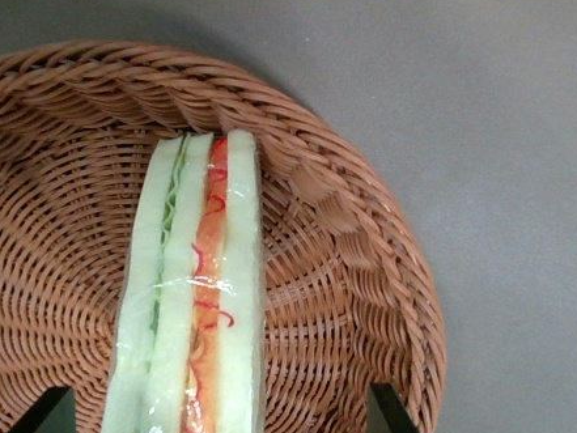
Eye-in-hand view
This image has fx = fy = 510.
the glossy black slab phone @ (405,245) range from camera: not in this picture
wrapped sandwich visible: 1
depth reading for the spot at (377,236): 21.1 cm
